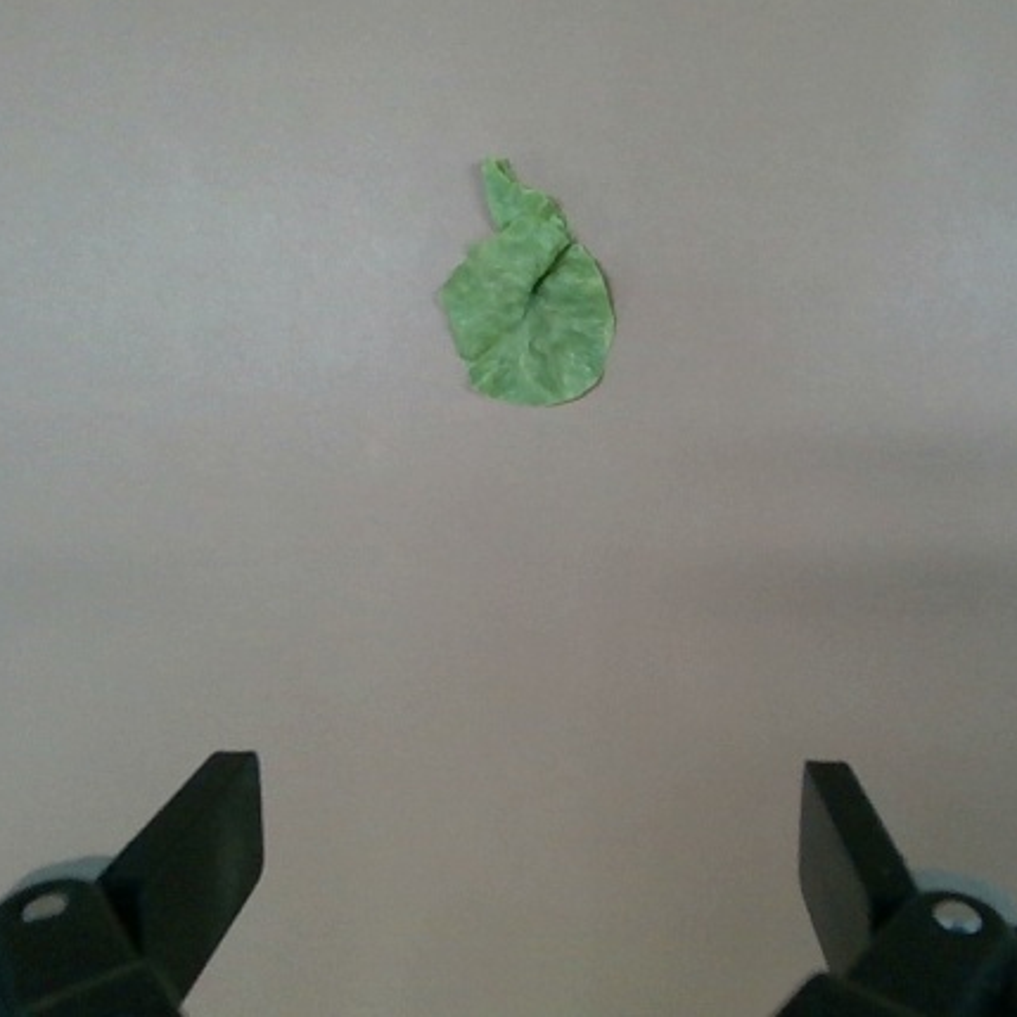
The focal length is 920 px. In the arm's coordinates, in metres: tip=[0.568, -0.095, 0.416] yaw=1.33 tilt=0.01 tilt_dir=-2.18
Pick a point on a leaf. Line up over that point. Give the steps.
Leaf: at (527, 299)
Spot straight below the gripper: (578, 499)
Offset right in the picture ≈ -0.028 m
Offset up in the picture ≈ 0.124 m
Picture right, in the arm's axes = (cos(yaw), sin(yaw)) = (cos(1.33), sin(1.33)) = (0.238, 0.971)
Picture up, in the arm's axes = (-sin(yaw), cos(yaw)) = (-0.971, 0.238)
Move = offset right · picture right + offset up · picture up = -0.028 · (0.238, 0.971) + 0.124 · (-0.971, 0.238) = (-0.127, 0.002) m
New position = tip + move = (0.568, -0.095) + (-0.127, 0.002) = (0.441, -0.093) m
Distance to move = √((-0.127)² + 0.002²) = 0.127 m
Lined up before moving (within 0.02 m)? 0.127 ≥ 0.02, so no
